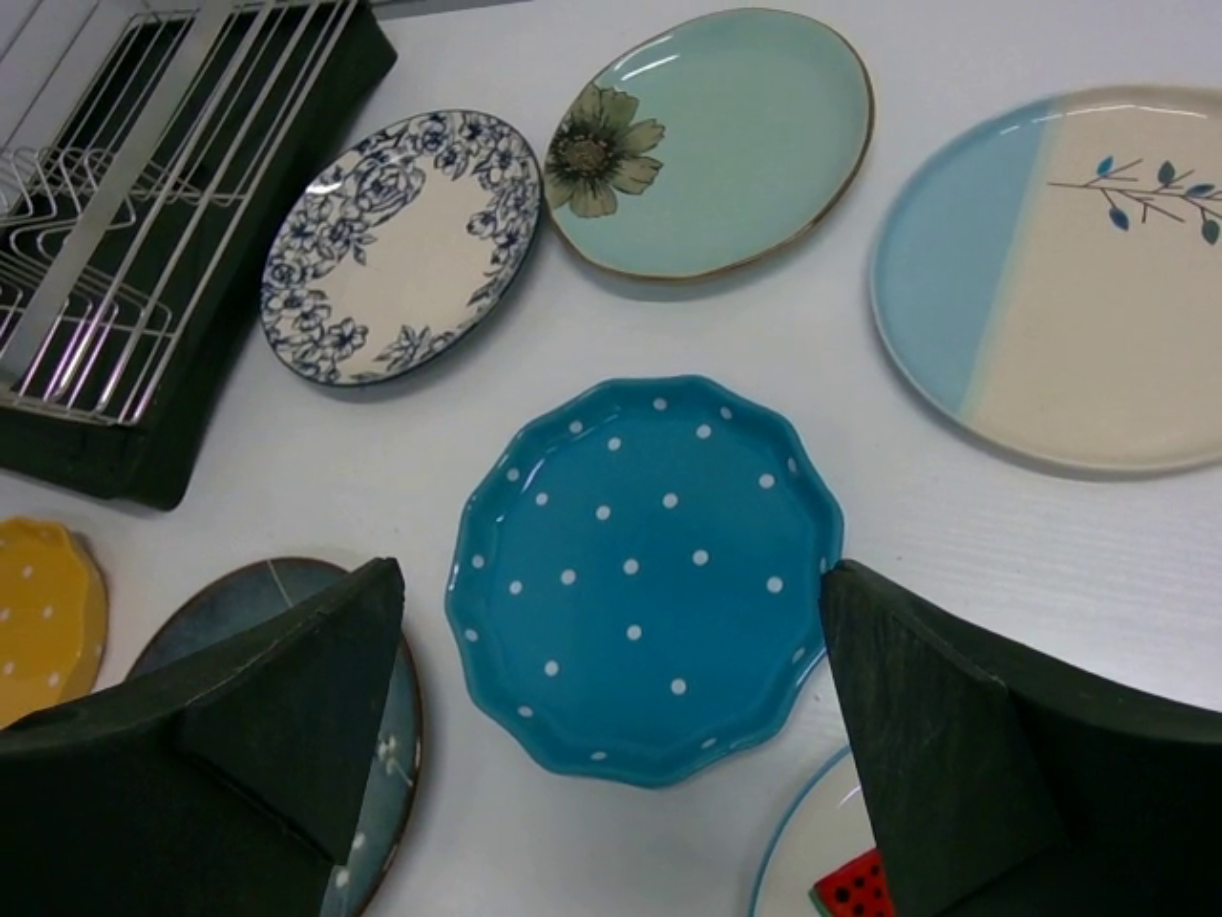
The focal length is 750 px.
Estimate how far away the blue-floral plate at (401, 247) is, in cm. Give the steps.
Actual size ≈ 21.4 cm
Edges: (276, 352), (524, 142)
Apparent size = sqrt((524 - 276)^2 + (352 - 142)^2) = 325 px
Depth = focal length * actual size / apparent size = 750 * 21.4 / 325 = 49.4 cm
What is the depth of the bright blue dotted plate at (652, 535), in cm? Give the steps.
Actual size ≈ 19.4 cm
Edges: (607, 779), (678, 376)
Apparent size = sqrt((678 - 607)^2 + (779 - 376)^2) = 409 px
Depth = focal length * actual size / apparent size = 750 * 19.4 / 409 = 35.6 cm
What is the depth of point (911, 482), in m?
0.349
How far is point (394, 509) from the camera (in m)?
0.442
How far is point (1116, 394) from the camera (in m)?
0.328
